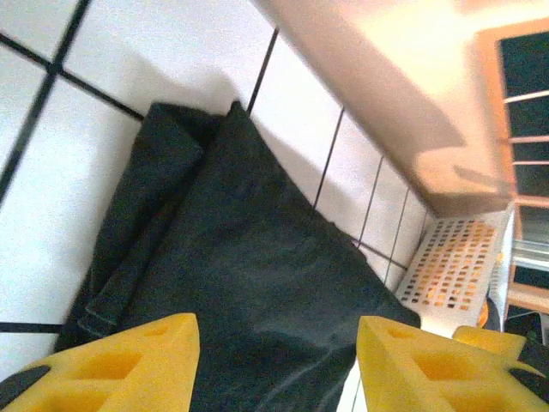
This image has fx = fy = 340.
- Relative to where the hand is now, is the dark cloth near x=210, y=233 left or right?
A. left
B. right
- A.
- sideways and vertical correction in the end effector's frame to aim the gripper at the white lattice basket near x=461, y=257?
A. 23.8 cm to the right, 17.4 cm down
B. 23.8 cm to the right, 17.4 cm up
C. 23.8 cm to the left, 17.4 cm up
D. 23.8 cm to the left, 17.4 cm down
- A.
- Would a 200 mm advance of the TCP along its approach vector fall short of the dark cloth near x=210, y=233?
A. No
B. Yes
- A.
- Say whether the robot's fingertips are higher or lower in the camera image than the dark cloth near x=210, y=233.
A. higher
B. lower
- B.
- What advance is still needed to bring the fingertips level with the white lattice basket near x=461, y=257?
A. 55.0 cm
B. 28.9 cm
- B.
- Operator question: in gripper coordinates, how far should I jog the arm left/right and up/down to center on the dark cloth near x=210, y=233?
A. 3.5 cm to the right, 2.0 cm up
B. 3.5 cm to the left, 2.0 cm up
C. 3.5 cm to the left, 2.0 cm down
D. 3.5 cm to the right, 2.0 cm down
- C.
